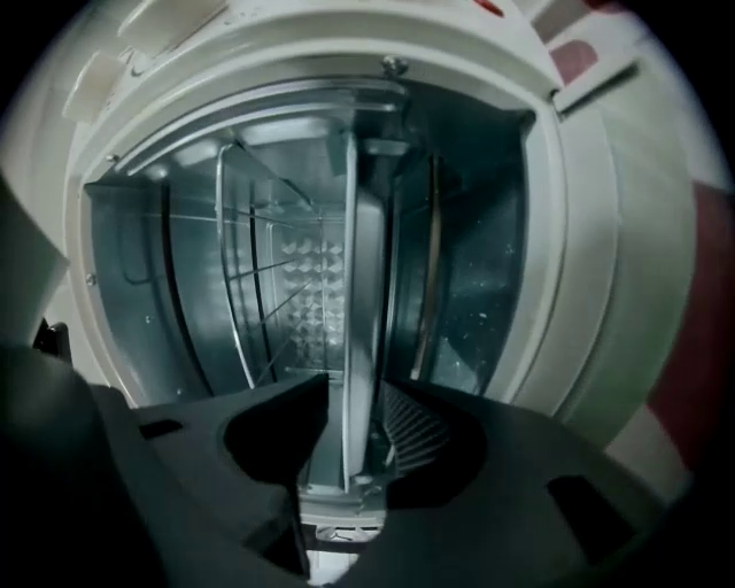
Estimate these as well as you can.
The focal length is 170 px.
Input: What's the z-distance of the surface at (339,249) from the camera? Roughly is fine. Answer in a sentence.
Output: The surface at (339,249) sits 27 cm from the camera.
